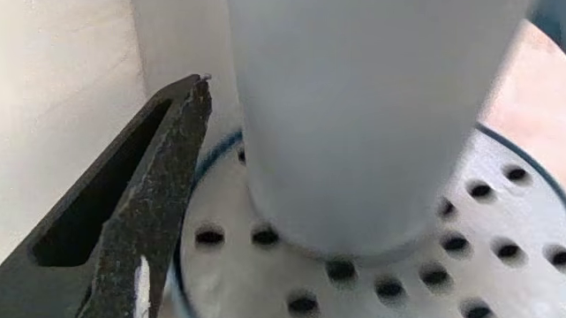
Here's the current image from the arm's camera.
Input: Looking at this photo, is pixel (12, 170) or the cup at (379, 14) farther from where the picture was taken?
Output: pixel (12, 170)
Input: What's the range from the camera to pixel (119, 24)? In centimeters, please.
Output: 13.3 centimetres
Input: Taking 8 centimetres as the threshold, is pixel (11, 225) beyond it from the camera? (yes/no)
Output: yes
Input: So which is further, pixel (358, 264) or pixel (84, 151)?
Output: pixel (358, 264)
Input: Distance of pixel (252, 295) from camera < 7 centimetres? (yes/no)
Output: no
Input: How far does pixel (23, 183) lie from the point of view of this shot? In centimeters, please.
Output: 14.7 centimetres
